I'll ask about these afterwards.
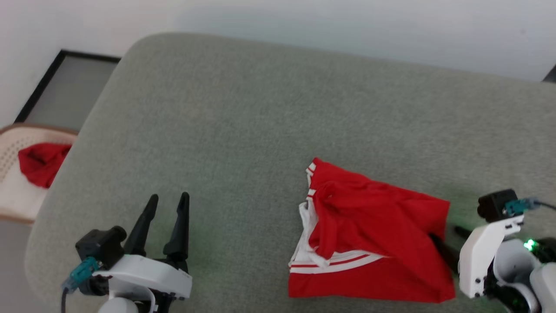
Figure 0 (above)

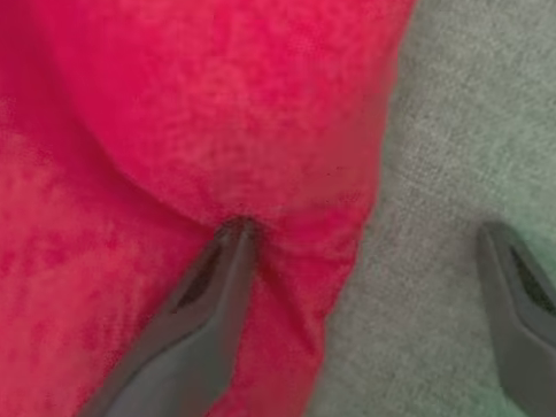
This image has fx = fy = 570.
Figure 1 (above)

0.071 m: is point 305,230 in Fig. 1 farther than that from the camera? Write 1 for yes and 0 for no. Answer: 1
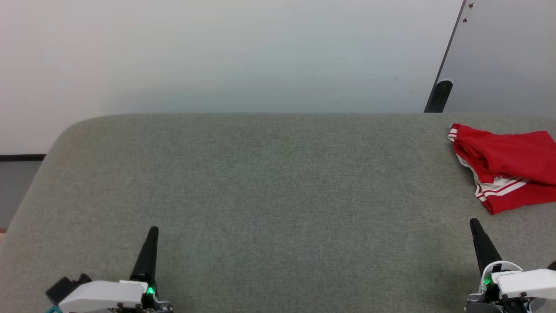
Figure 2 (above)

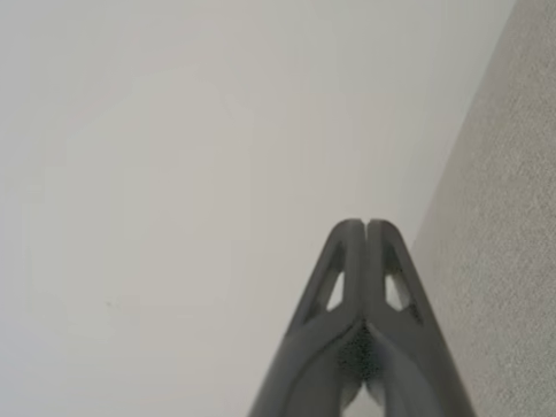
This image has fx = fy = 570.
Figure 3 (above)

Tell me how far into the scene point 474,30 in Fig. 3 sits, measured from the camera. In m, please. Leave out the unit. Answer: 0.602
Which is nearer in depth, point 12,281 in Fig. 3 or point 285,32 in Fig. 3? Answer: point 285,32 in Fig. 3
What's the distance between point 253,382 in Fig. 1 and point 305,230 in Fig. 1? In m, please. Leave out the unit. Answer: 0.028
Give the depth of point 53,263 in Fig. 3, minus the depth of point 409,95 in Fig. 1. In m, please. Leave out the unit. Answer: 0.625
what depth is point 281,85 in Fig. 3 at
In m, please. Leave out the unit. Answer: 0.652
